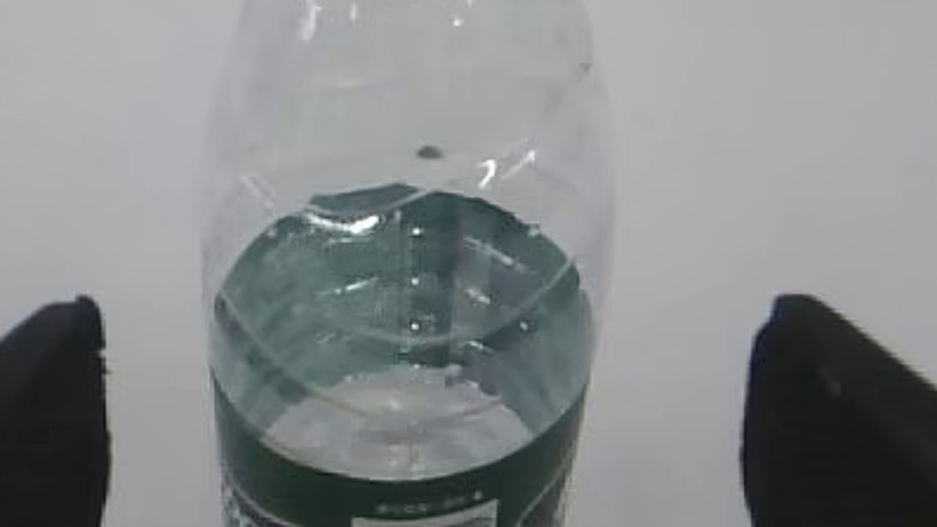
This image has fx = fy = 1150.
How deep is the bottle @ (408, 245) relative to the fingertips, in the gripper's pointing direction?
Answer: 0.026 m
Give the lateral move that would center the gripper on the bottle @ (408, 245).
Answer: 0.001 m to the left
